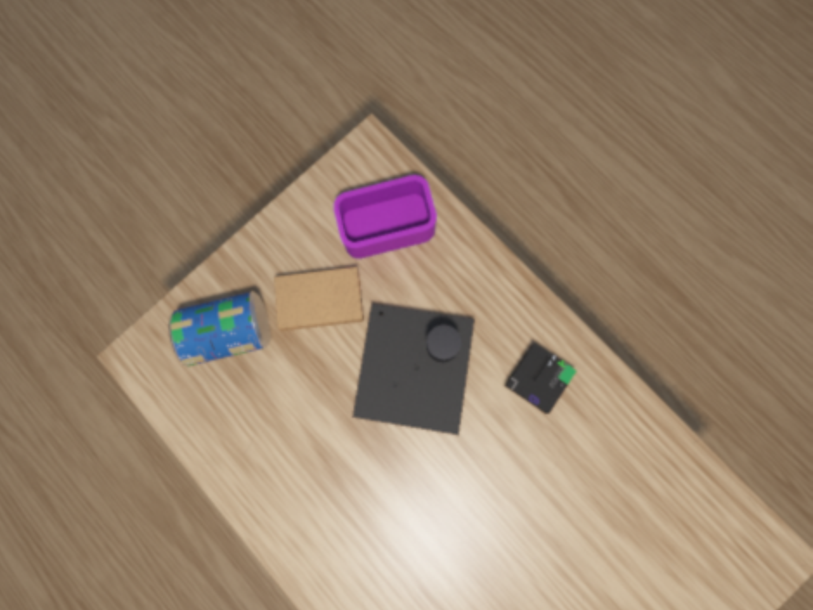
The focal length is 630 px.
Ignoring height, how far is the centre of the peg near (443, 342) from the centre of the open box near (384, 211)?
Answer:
~7 in
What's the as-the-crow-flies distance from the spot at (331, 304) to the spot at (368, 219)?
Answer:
~5 in
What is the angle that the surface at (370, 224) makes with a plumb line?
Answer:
~90°
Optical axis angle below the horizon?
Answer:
~80°
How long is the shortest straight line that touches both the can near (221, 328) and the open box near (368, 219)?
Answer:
~5 in
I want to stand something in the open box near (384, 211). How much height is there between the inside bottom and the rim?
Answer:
~2 in
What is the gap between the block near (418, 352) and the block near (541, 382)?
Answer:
~2 in
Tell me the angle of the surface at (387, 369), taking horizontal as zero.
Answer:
~0°
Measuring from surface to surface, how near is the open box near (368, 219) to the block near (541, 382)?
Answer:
~7 in
